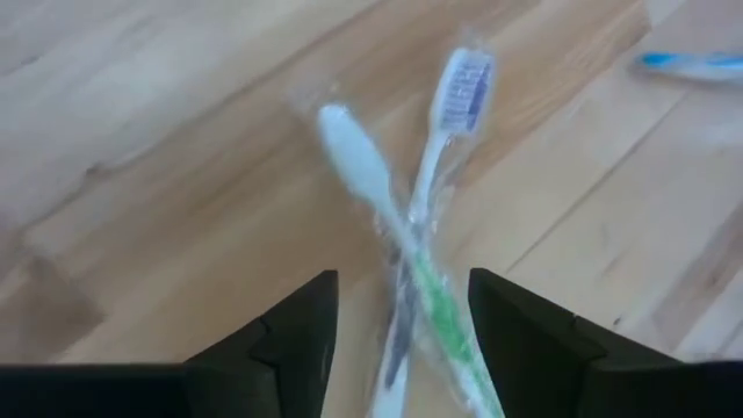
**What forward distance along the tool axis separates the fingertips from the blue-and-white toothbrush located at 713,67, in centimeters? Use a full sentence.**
The forward distance from the fingertips along the gripper's axis to the blue-and-white toothbrush located at 713,67 is 11.3 cm.

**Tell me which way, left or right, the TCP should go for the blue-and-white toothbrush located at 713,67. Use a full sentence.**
In the photo, the blue-and-white toothbrush located at 713,67 is found to the right of the gripper.

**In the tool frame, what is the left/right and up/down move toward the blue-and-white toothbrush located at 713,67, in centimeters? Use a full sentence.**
The sideways and vertical offset from the gripper's axis to the blue-and-white toothbrush located at 713,67 is 16.7 cm right and 6.0 cm up.

